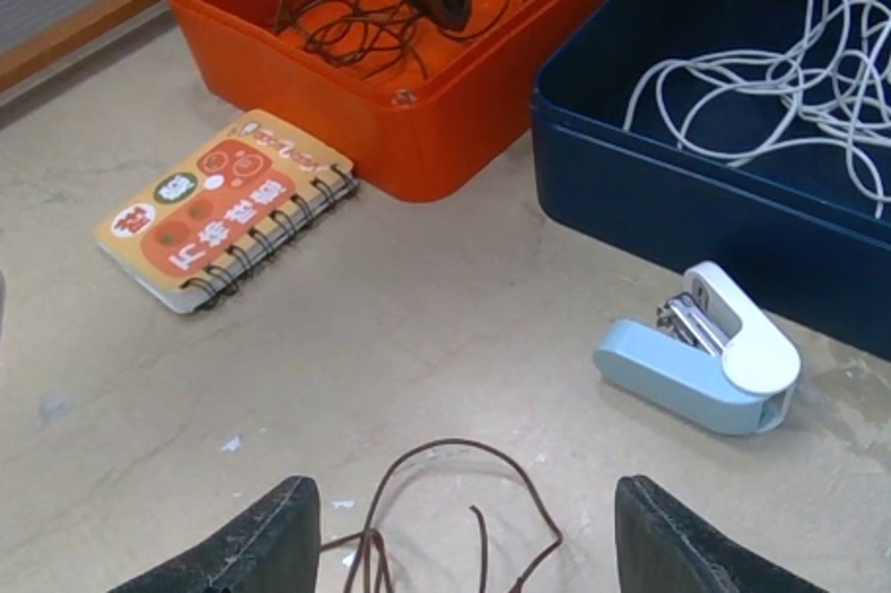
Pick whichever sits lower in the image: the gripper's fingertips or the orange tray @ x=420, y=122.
the gripper's fingertips
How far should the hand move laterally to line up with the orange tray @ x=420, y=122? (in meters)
left 0.021 meters
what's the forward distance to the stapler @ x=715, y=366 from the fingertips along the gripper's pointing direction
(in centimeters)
roughly 11.1 centimeters
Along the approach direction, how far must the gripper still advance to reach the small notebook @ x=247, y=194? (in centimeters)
roughly 23.8 centimeters
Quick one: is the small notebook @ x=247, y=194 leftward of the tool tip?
yes
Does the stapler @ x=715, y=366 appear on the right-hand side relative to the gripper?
yes
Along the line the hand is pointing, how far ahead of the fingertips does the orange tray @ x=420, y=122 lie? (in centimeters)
roughly 23.0 centimeters
